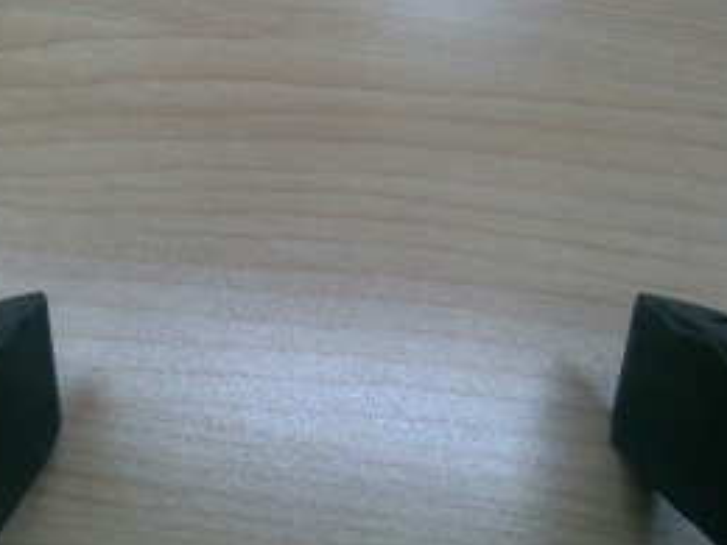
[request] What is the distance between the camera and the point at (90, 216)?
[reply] About 113 millimeters.
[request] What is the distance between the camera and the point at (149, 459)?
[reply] About 95 millimeters.
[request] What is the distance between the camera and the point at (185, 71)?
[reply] About 133 millimeters.
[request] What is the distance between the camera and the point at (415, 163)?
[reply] About 129 millimeters.
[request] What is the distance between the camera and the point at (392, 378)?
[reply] About 107 millimeters.
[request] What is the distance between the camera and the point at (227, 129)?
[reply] About 127 millimeters.
